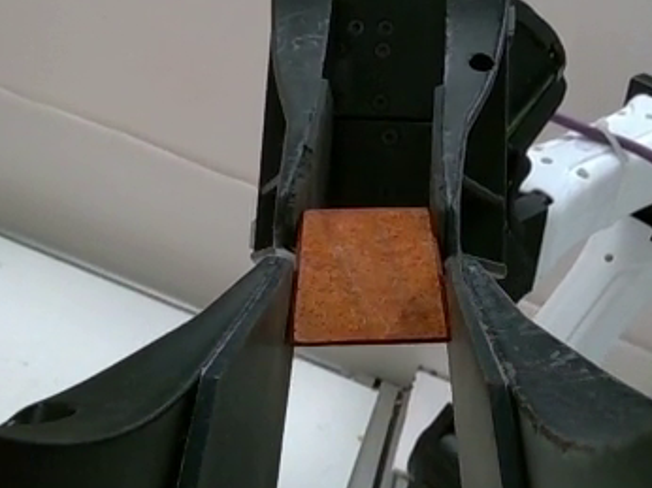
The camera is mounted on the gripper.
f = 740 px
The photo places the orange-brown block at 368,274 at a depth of 5.7in.
